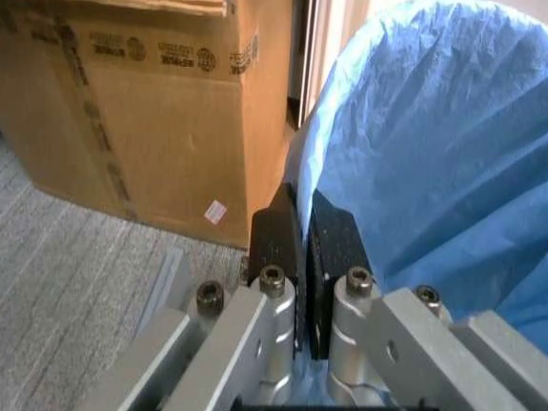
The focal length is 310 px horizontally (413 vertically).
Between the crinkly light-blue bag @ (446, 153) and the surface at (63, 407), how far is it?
56.5 cm
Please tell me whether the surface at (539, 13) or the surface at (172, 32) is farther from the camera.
The surface at (539, 13)
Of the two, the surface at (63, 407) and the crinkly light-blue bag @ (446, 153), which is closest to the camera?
The crinkly light-blue bag @ (446, 153)
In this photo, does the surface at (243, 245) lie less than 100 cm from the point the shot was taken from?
Yes
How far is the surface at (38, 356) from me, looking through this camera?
50.1 cm
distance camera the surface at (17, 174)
71.4 cm
